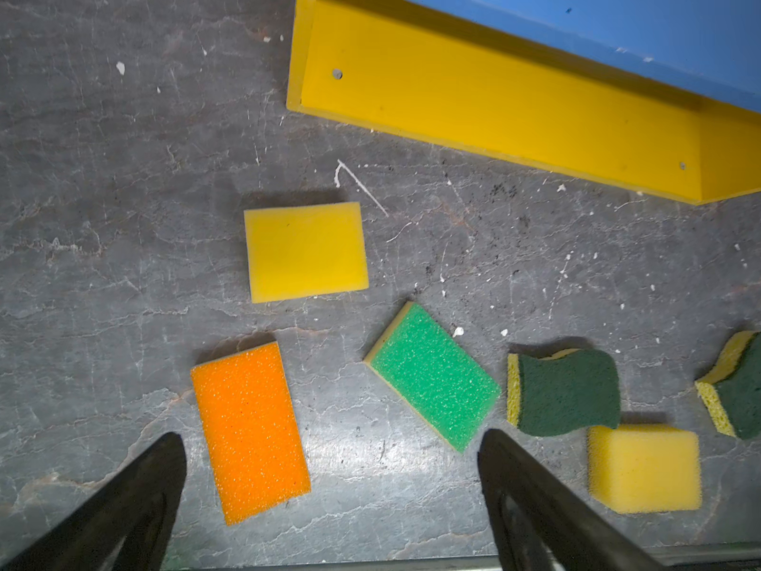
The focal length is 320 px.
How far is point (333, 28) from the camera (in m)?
0.305
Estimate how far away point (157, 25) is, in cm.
28.5
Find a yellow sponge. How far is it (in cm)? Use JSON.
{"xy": [643, 458], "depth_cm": 31.7}
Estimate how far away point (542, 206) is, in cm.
34.9
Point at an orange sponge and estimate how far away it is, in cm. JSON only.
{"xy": [240, 383], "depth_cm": 25.4}
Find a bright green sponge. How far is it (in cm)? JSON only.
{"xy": [418, 359], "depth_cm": 28.4}
